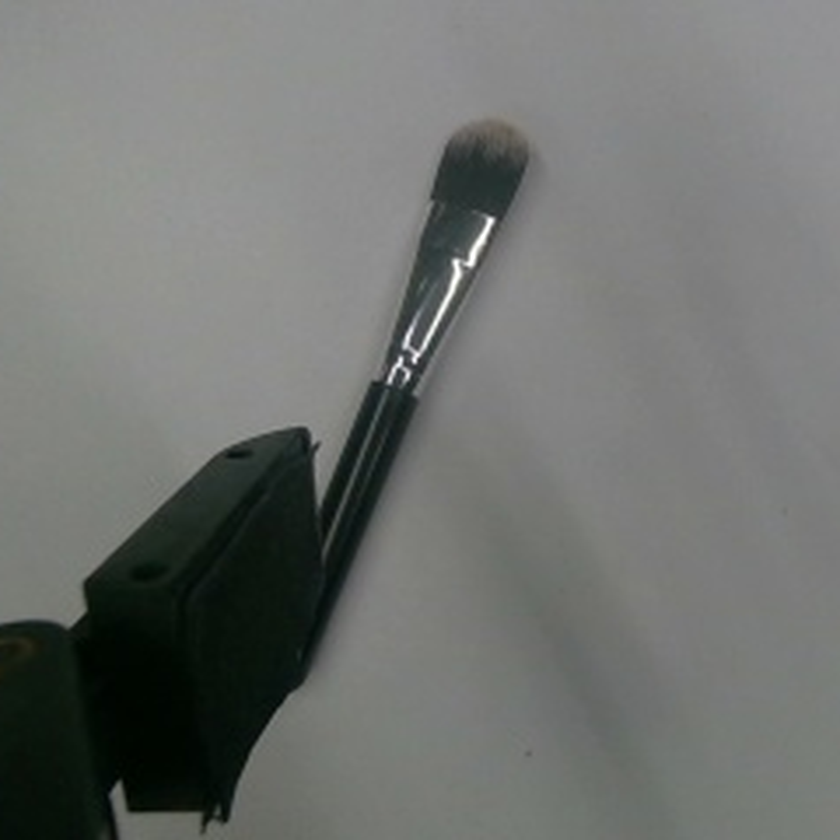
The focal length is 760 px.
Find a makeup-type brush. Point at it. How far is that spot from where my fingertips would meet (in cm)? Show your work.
Where the fingertips would meet: pixel (580, 464), depth ≈ 11.2 cm
Makeup-type brush: pixel (481, 166), depth ≈ 17.9 cm
Ahead = object depth − fingertip depth = 17.9 − 11.2 = 6.7 cm
Right of the fingertips ≈ -1.8 cm
Down from the fingertips ≈ -6.6 cm
Total distance = √(ahead² + right² + down²) = √(6.7² + (-1.8)² + (-6.6)²) = 9.6 cm
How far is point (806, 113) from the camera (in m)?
0.196
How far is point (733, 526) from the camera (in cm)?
19.1
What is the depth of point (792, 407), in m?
0.193
